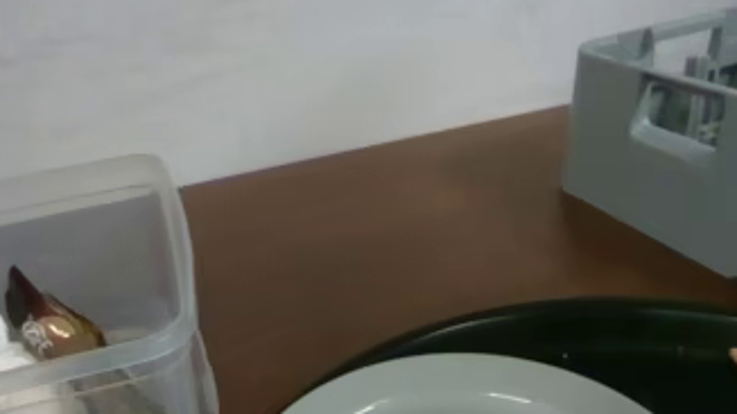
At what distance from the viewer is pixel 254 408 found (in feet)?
1.190

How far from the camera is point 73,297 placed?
1.323ft

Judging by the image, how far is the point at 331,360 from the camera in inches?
15.62

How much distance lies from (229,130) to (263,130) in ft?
0.096

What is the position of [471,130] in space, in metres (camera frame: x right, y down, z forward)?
(0.091, -0.068, 0.686)

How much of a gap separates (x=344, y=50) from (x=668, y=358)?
1.204ft

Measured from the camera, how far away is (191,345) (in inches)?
9.84

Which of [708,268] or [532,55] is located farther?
[532,55]

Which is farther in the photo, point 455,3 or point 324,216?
point 455,3

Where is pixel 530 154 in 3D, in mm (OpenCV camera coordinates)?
(131, -42, 628)

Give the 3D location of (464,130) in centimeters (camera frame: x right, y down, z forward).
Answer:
(8.5, -6.8, 68.7)

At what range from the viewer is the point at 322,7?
608mm

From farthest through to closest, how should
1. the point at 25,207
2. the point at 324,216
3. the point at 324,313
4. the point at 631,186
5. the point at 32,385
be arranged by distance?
the point at 324,216 → the point at 631,186 → the point at 324,313 → the point at 25,207 → the point at 32,385

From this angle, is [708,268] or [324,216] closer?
[708,268]

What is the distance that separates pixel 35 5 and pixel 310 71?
0.723 feet

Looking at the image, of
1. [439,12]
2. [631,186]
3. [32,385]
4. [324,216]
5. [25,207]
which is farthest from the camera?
[439,12]

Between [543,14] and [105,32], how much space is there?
378 millimetres

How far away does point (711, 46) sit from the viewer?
588 mm

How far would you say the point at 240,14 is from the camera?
0.586 meters

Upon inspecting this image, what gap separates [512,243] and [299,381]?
0.615 ft

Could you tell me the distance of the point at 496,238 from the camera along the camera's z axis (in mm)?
506

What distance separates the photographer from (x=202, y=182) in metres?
0.628
